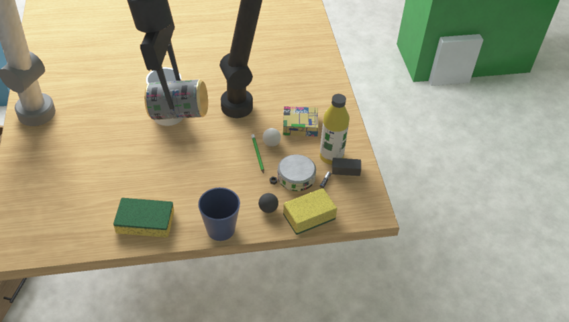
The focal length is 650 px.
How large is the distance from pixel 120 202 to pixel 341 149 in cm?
49.2

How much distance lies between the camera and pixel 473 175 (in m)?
2.679

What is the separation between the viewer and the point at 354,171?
1.458m

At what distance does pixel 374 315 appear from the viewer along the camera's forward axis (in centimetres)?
223.5

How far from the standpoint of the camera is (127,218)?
1.330 m

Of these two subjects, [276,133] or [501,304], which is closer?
[276,133]

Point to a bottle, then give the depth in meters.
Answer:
[334,130], 1.409 meters

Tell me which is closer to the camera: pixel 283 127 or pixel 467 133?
pixel 283 127

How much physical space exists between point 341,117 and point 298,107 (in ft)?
0.659

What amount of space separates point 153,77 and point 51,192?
1.142ft

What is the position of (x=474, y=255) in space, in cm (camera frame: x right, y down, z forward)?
(70.2, 34.9, 241.6)

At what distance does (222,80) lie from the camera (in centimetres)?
167.2

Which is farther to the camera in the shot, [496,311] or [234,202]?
[496,311]

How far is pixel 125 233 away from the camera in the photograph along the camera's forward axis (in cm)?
133.7

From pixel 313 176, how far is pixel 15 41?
0.693 m

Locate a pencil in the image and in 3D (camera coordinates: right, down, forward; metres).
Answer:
(257, 153), at (-0.061, -0.018, 1.496)

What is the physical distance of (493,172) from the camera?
2693 millimetres

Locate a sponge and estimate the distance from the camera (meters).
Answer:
[309,211], 1.349 meters

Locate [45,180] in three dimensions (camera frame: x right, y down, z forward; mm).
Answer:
(-524, 42, 1431)

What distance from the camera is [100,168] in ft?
4.785
